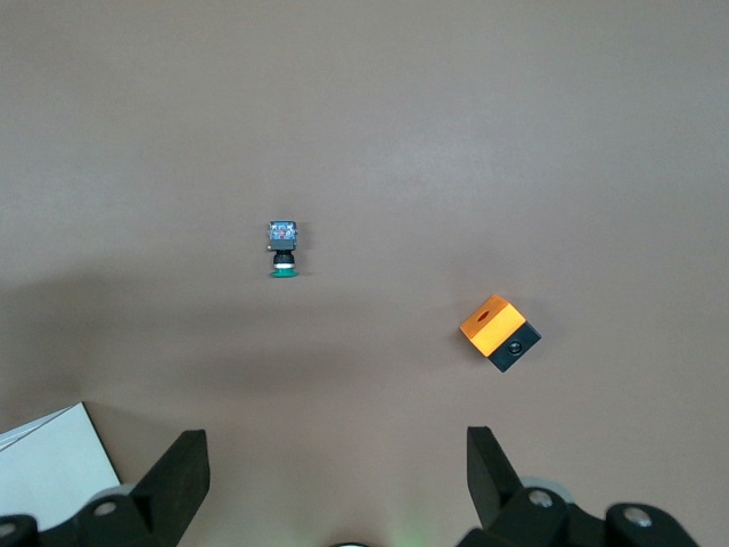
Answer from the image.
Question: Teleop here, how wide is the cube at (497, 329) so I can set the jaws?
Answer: 8.5 cm

